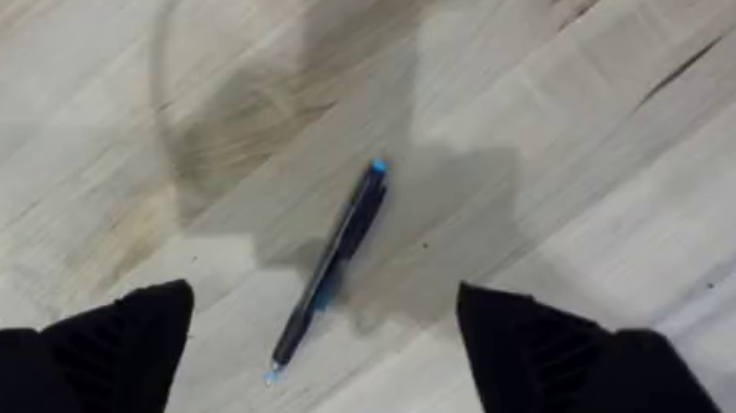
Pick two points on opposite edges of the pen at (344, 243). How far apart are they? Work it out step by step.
Physical span: about 13.9 cm
Edges: (280, 372), (385, 162)
Apparent span = sqrt((385 - 280)^2 + (372 - 162)^2) = 235 px
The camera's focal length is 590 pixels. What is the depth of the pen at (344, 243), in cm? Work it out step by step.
Distance = focal length * physical span / apparent span = 590 * 13.9 / 235 = 34.9 cm
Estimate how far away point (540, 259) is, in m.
0.34
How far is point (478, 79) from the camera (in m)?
0.32
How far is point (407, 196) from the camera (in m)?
0.33
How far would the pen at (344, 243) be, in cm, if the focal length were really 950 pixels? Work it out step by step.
Distance = focal length * physical span / apparent span = 950 * 13.9 / 235 = 56.2 cm
